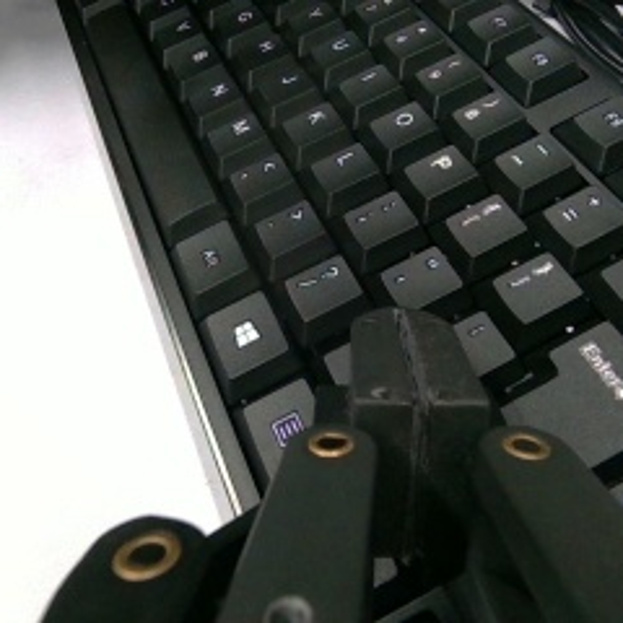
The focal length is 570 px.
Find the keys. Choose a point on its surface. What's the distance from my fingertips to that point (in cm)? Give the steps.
Where the fingertips would meet: at (384, 344), depth ≈ 11.2 cm
Keys: at (414, 144), depth ≈ 14.1 cm
Ahead = object depth − fingertip depth = 14.1 − 11.2 = 2.9 cm
Right of the fingertips ≈ 1.0 cm
Down from the fingertips ≈ -4.8 cm
Total distance = √(ahead² + right² + down²) = √(2.9² + 1.0² + (-4.8)²) = 5.7 cm
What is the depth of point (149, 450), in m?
0.13
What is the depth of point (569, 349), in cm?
10.7
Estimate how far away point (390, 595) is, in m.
0.08
